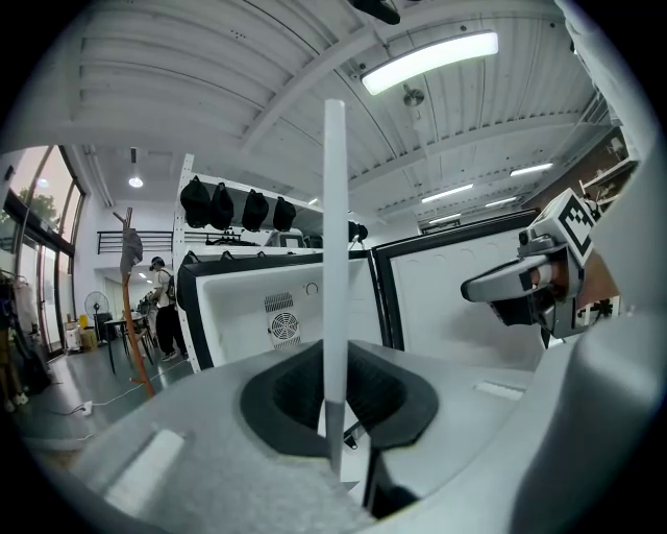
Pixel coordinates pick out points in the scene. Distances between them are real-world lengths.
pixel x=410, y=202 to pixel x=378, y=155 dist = 203 centimetres
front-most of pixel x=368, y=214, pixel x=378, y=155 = pixel x=378, y=155
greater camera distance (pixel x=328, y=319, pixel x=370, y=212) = pixel x=370, y=212
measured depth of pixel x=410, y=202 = 375 centimetres
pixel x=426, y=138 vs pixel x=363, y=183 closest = pixel x=426, y=138
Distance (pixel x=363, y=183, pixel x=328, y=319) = 311 centimetres
